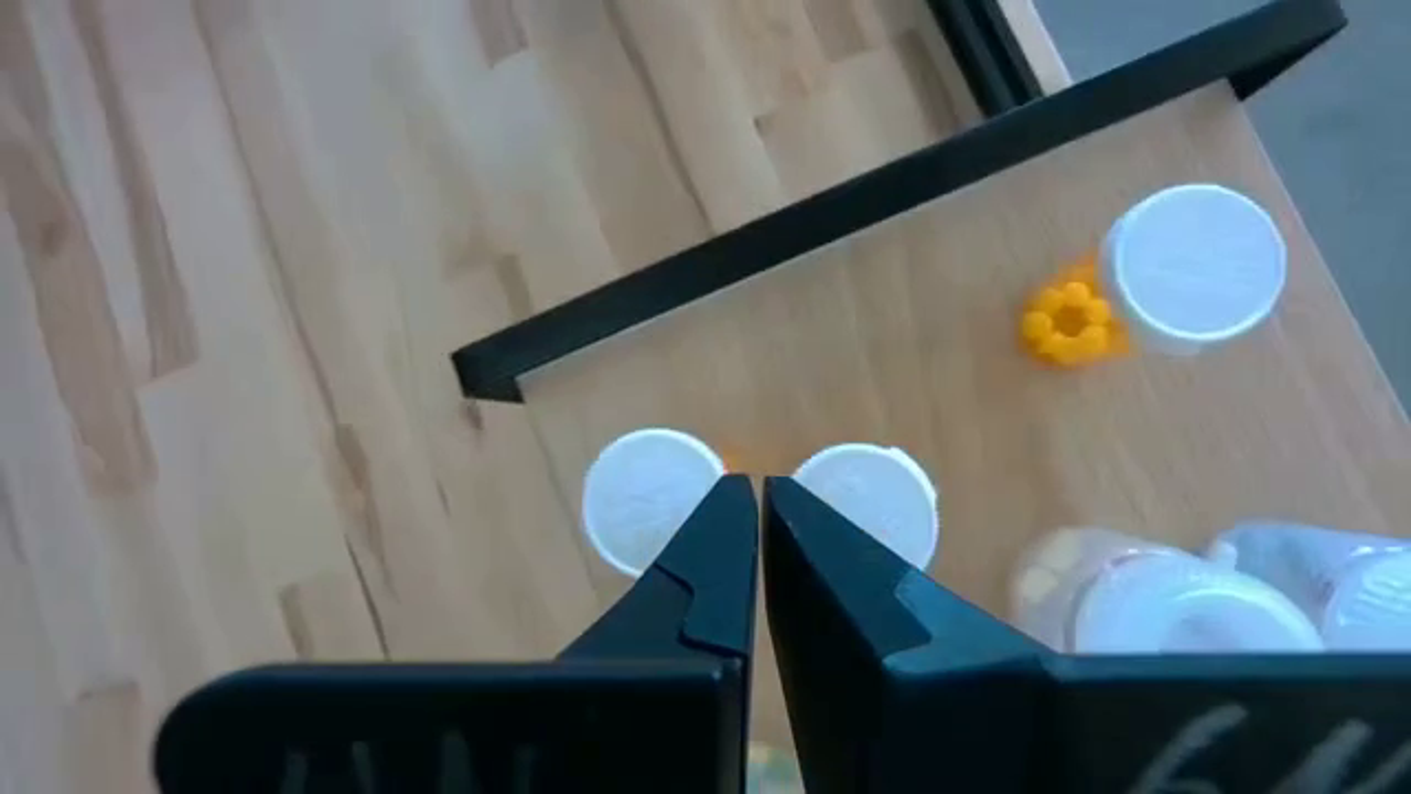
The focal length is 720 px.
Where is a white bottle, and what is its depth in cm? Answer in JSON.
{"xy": [1339, 572], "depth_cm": 13.3}
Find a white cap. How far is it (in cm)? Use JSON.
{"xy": [1193, 245], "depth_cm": 12.0}
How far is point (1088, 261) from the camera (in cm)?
18.0
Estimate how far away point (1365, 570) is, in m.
0.130
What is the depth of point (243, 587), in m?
0.361
